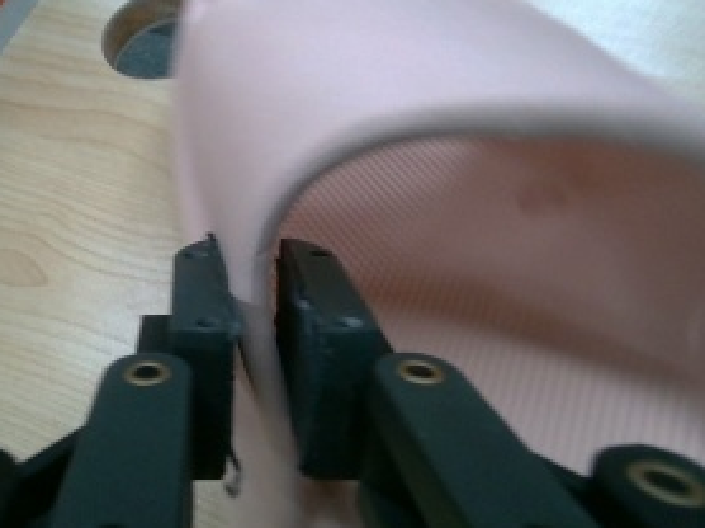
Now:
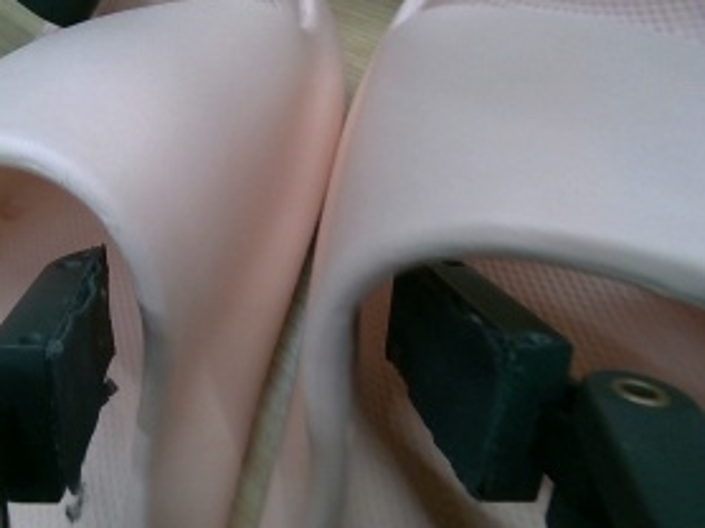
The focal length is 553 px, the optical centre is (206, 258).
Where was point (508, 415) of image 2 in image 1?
on the gripper
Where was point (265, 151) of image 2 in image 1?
out of view
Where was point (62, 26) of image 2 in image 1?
out of view
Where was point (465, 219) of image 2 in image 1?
moved
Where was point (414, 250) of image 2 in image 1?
moved
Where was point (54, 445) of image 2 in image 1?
on the gripper
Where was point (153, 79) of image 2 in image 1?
out of view
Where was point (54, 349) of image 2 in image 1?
on the gripper
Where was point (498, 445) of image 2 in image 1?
on the gripper
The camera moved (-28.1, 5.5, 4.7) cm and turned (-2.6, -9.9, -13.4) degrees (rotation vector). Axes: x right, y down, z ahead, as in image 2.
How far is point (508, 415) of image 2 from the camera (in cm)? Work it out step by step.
Match in image 1: it moves with the camera, so can't triangulate
Estimated depth ≈ 6.7 cm
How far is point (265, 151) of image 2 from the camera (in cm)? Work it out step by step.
Match in image 1: out of view, so can't triangulate
Estimated depth ≈ 11.5 cm
